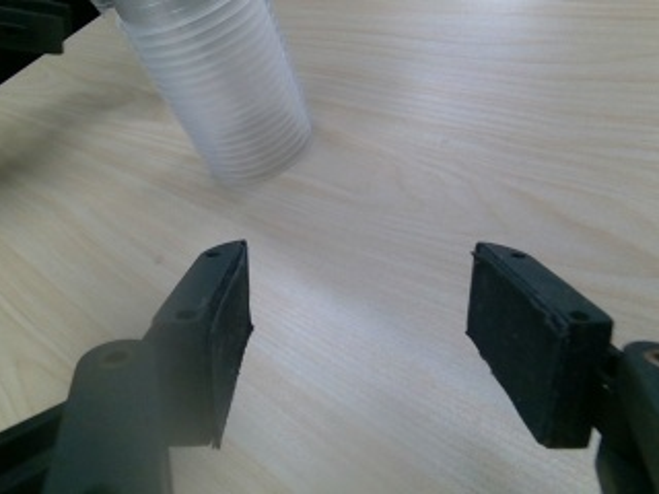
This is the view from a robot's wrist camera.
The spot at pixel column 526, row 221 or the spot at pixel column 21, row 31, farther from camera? the spot at pixel column 21, row 31
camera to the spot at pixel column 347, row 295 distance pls 18.9 cm
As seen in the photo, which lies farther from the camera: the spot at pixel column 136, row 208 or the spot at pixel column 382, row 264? the spot at pixel column 136, row 208
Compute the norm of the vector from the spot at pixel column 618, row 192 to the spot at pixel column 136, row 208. 24.9 cm
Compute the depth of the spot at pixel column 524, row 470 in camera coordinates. 13.4 cm
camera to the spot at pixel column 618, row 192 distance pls 18.4 cm
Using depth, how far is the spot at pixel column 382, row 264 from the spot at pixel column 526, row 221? 6.2 cm
